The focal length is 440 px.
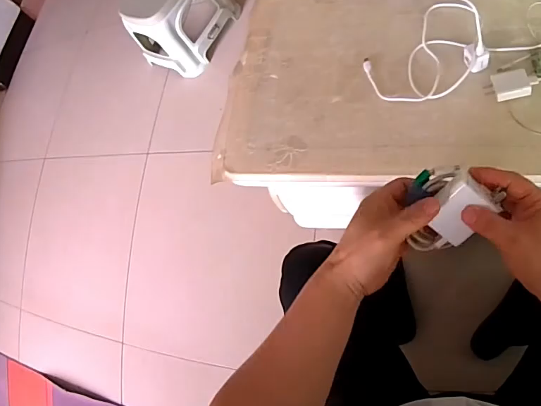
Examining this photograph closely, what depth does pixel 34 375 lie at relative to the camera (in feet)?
4.47

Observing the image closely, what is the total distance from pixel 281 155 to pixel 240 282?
0.66 metres

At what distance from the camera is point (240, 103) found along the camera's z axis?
73.4cm

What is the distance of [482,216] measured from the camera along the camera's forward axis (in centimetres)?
34.0

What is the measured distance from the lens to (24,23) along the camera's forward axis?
190.4cm

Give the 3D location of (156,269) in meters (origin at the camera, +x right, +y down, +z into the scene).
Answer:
(-0.350, 0.198, 1.281)

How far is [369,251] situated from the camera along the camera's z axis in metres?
0.36

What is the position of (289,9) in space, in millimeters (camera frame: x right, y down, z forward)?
(21, -354, 751)

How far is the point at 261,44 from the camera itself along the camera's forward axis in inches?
29.12

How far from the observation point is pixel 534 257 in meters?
0.31

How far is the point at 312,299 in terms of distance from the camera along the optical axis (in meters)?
0.37

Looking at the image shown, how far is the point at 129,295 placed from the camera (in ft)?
4.22

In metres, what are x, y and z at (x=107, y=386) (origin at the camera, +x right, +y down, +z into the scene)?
(-0.552, 0.570, 1.241)
